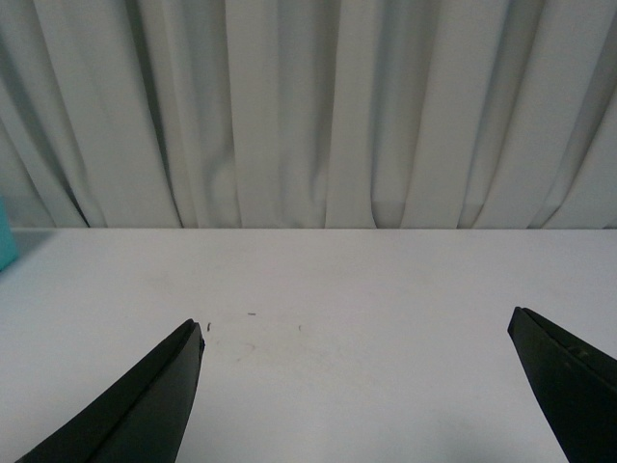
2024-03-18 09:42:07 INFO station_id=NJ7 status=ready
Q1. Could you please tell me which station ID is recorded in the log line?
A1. The station ID recorded is NJ7.

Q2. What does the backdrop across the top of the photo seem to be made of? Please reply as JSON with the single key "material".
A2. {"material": "fabric"}

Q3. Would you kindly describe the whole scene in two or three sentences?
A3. A plain white surface with a few small dark marks fills most of the view, and pleated grey curtains hang behind it. Two dark, pointed gripper fingers reach in from the lower left and lower right, with nothing held between them. A bit of a teal object is visible at the left edge.

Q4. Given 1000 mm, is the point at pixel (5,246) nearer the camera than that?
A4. yes

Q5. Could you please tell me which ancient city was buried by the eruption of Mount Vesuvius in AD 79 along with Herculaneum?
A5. Pompeii

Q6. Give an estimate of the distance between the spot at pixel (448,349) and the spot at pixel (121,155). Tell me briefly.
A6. It's about 505 mm.

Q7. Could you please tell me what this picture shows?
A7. It shows a mostly empty white tabletop in front of a pale grey curtain, with two black gripper fingers at the lower edges and part of a teal object at the far left.

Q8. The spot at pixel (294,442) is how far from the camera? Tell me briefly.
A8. Looks like 343 mm.

